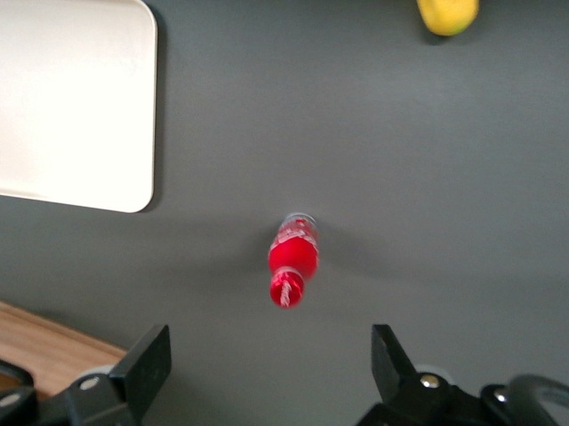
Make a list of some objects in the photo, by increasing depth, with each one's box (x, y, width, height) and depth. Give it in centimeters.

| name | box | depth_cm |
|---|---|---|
| red bottle | [268, 213, 50, 95] | 32.1 |
| white tray | [0, 0, 156, 212] | 43.7 |
| brown wooden board | [0, 302, 125, 95] | 46.5 |

